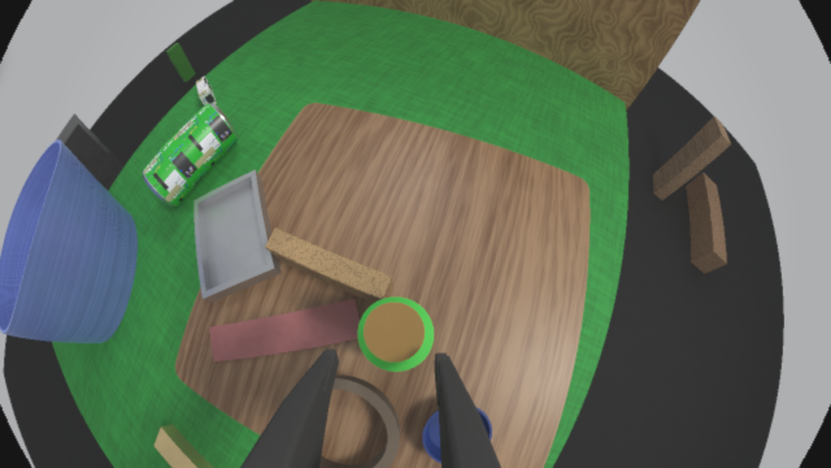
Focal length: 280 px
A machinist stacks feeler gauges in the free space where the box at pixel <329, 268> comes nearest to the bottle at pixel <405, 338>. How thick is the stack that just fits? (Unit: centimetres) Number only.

0.4

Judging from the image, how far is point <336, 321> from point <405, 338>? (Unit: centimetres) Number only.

11.5

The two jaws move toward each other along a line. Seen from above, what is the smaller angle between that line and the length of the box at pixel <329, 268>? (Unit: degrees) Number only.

20

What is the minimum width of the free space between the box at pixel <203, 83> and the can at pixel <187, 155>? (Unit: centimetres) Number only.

8.2

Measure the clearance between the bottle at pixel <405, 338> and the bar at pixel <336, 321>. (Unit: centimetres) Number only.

0.5

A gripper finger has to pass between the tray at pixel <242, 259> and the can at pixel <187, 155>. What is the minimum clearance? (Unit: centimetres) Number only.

2.2

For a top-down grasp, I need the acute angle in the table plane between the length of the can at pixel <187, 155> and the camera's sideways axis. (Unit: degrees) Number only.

54

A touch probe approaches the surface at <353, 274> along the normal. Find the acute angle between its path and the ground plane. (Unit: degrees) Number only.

90

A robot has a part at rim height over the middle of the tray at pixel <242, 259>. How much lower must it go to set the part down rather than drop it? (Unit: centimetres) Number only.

1.1

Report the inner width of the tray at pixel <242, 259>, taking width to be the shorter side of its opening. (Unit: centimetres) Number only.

7.3

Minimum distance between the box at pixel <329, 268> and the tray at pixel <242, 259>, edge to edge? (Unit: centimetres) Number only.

0.6

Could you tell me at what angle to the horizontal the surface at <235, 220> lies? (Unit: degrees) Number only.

0

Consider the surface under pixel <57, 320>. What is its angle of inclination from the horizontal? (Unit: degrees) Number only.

85

